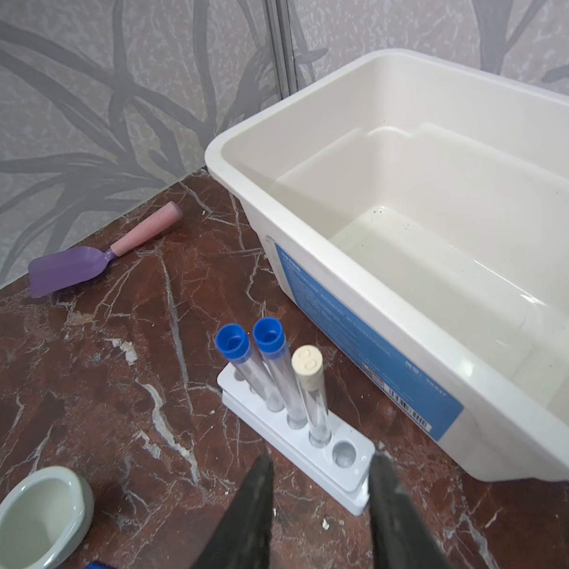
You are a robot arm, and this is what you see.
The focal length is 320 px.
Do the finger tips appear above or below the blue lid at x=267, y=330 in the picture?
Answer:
below
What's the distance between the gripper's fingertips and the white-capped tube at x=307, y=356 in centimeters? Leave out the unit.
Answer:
6.6
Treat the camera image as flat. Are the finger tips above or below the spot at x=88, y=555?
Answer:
above
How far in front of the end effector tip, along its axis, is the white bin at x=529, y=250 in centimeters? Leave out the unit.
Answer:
23.7
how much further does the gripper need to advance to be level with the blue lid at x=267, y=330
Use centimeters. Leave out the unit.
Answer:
8.0
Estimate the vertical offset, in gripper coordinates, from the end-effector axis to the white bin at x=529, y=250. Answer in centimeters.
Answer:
down by 2.6
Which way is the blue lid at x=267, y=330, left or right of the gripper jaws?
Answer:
left
